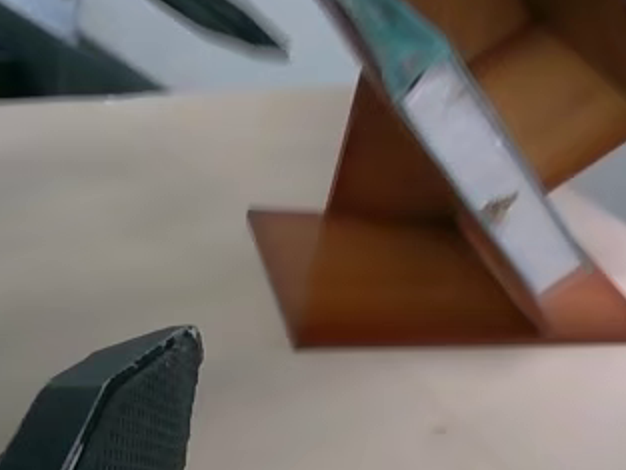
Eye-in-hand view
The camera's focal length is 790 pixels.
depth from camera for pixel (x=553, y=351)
The depth is 0.530 metres.
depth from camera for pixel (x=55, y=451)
The depth is 0.070 metres.
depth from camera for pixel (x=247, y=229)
The depth is 0.579 metres.
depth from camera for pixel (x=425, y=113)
The depth is 0.398 metres.
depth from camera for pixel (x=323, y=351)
The depth is 0.476 metres.
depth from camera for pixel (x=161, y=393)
The depth is 0.092 metres.
